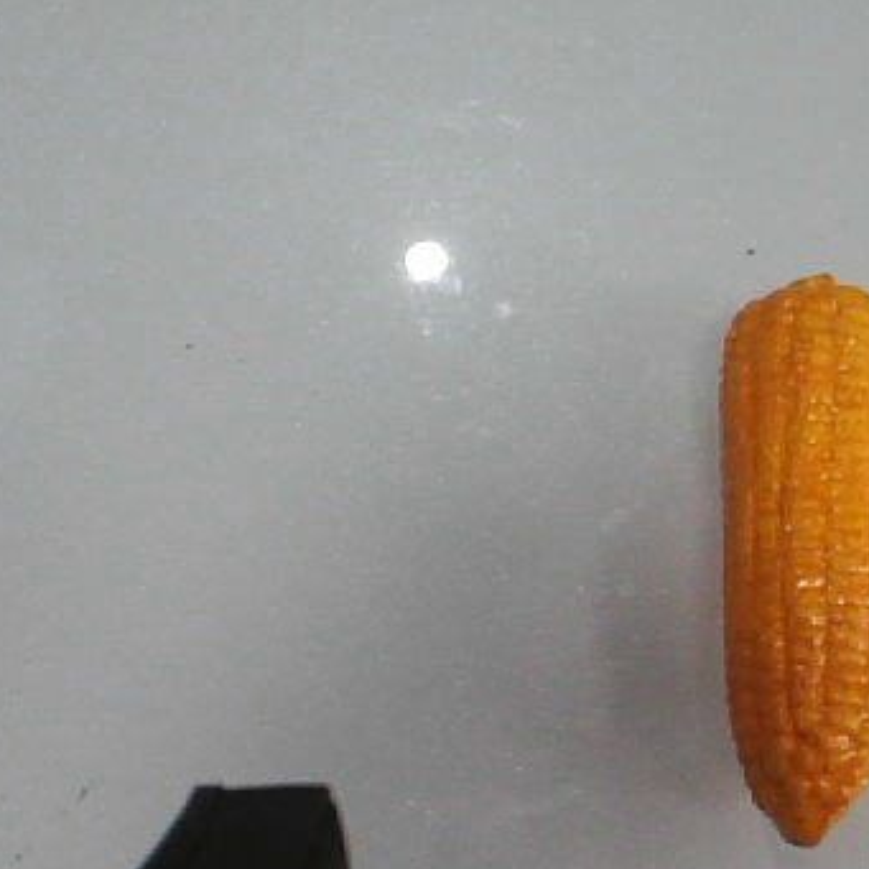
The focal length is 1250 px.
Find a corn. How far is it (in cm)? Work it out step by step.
Pixel: (811, 355)
Endpoints: (811, 279), (811, 844)
Span in pixels = 844 - 279 = 565 px
Physical span ~ 13.4 cm
Depth = focal length * physical span / span in pixels = 1250 * 13.4 / 565 = 29.6 cm
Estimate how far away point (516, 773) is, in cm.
31.7
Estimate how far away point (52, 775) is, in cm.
32.6
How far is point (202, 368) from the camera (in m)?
0.358
